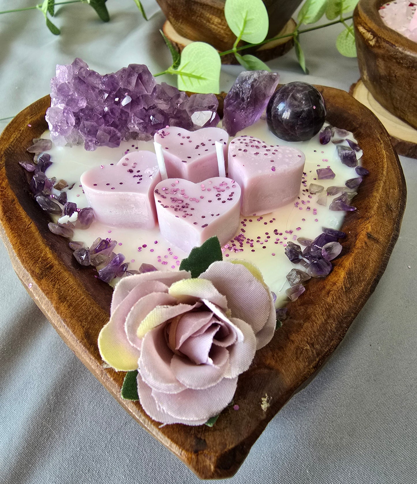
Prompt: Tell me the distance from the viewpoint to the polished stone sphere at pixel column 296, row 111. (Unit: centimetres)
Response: 27.5 centimetres

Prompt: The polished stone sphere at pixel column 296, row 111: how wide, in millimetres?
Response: 24 millimetres

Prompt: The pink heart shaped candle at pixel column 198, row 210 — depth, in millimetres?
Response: 243 millimetres

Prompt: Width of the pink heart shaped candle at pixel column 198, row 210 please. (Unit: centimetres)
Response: 2.9 centimetres

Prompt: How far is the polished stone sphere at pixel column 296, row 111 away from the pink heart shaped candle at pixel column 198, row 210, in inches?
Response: 2.6 inches

